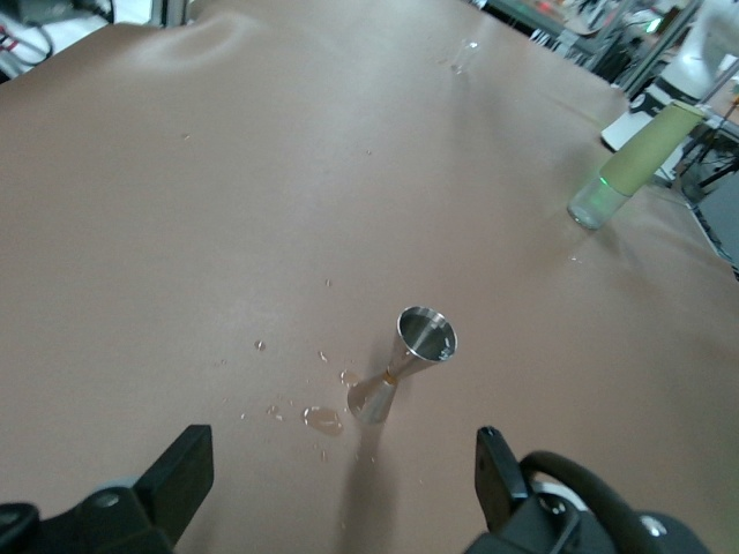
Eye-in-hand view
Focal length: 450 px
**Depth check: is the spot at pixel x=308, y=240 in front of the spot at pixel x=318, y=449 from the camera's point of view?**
nope

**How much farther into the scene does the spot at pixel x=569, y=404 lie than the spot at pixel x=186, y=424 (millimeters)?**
175

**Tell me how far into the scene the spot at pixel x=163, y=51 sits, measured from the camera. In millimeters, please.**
637

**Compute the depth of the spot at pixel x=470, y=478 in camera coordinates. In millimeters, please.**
401

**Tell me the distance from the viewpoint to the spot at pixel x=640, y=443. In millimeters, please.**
515

